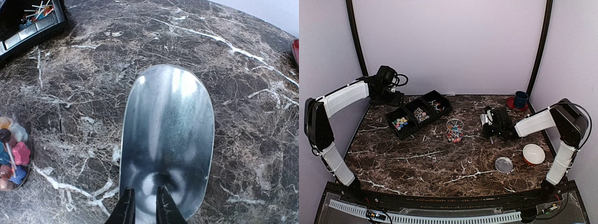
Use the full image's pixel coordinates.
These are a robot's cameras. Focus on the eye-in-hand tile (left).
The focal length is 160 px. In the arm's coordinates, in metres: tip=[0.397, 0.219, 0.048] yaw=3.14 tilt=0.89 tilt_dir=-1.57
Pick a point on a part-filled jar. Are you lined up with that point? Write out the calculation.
Part-filled jar: at (12, 154)
Going straight down, the gripper lands at: (146, 192)
Error right in the picture ≈ -0.128 m
Error up in the picture ≈ 0.018 m
Picture right, in the arm's axes = (cos(yaw), sin(yaw)) = (cos(3.14), sin(3.14)) = (-1.000, 0.002)
Picture up, in the arm's axes = (-sin(yaw), cos(yaw)) = (-0.002, -1.000)
Move = error right · picture right + error up · picture up = -0.128 · (-1.000, 0.002) + 0.018 · (-0.002, -1.000) = (0.128, -0.018) m
New position = tip + move = (0.397, 0.219) + (0.128, -0.018) = (0.525, 0.201) m
Length of the move = √(0.128² + (-0.018)²) = 0.129 m
Lined up (within 0.02 m)? 0.129 ≥ 0.02, so no
